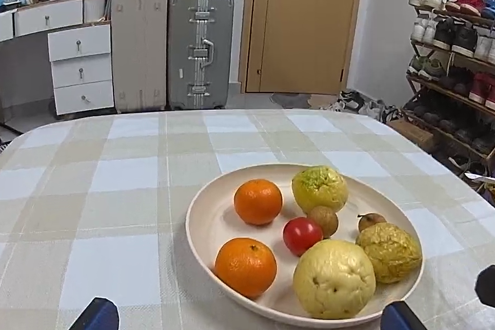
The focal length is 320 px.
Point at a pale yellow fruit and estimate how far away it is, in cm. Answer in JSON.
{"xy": [335, 282], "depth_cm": 19.7}
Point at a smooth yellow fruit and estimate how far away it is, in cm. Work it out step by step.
Position in the image: (318, 185)
Edges: (292, 191), (347, 187)
Span in pixels = sqrt((347 - 292)**2 + (191 - 187)**2) = 55 px
Actual span ~ 5.8 cm
Distance = focal length * actual span / span in pixels = 320 * 5.8 / 55 = 33.7 cm
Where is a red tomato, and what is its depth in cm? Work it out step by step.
Position in the image: (301, 233)
Edges: (286, 245), (314, 223)
Span in pixels = sqrt((314 - 286)**2 + (245 - 223)**2) = 36 px
Actual span ~ 3.2 cm
Distance = focal length * actual span / span in pixels = 320 * 3.2 / 36 = 28.4 cm
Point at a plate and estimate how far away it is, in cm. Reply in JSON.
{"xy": [212, 222], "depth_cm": 31.0}
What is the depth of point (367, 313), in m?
0.222
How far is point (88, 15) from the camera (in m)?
1.416
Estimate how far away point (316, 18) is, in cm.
260.5
